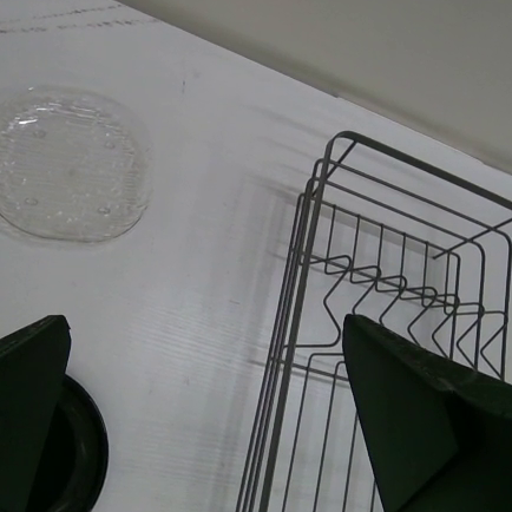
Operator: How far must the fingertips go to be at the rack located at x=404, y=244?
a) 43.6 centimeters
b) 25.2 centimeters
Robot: a) 43.6 centimeters
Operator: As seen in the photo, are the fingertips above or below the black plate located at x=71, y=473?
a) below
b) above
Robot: b) above
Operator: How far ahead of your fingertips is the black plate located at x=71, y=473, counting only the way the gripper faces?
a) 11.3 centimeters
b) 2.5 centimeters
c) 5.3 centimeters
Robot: b) 2.5 centimeters
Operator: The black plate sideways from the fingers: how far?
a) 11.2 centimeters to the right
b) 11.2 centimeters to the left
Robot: b) 11.2 centimeters to the left
